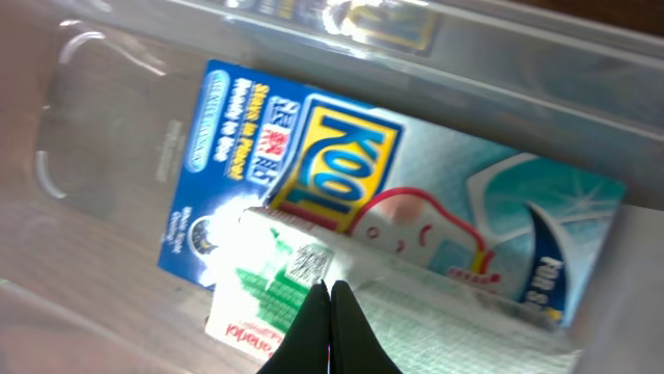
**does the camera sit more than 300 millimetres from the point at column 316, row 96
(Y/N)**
N

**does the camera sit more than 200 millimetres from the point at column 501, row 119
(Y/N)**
N

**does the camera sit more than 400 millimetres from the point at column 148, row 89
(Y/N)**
N

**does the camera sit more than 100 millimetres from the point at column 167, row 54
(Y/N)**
Y

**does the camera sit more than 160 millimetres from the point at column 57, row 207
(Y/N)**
Y

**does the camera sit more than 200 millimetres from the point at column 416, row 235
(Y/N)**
N

